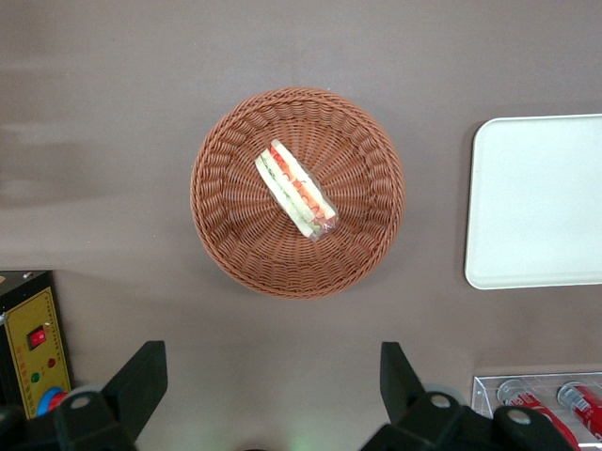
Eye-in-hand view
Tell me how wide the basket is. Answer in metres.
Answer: About 0.289 metres
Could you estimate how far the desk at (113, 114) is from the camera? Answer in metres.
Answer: About 0.521 metres
